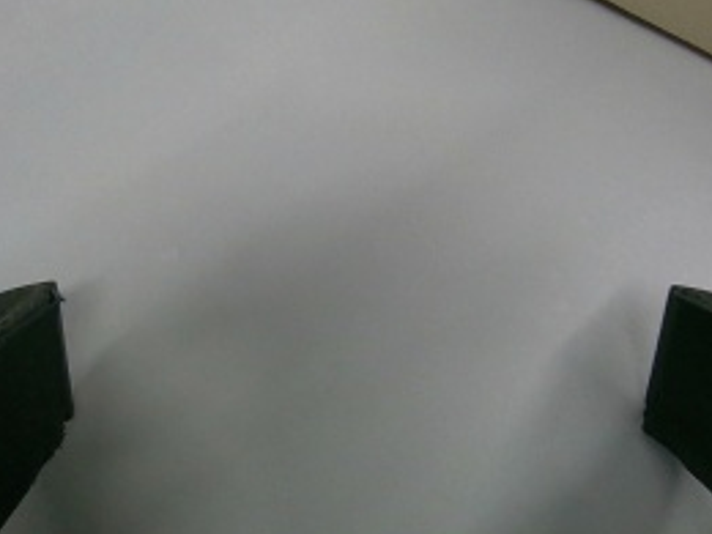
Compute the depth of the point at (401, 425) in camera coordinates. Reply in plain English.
I'd say 11.4 cm.
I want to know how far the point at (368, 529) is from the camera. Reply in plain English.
10.6 cm, roughly.
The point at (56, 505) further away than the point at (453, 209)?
No.
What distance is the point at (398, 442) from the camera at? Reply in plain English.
Depth: 11.3 cm.
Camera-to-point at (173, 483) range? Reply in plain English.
10.7 cm or so.
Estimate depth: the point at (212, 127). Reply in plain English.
It's roughly 13.8 cm from the lens.
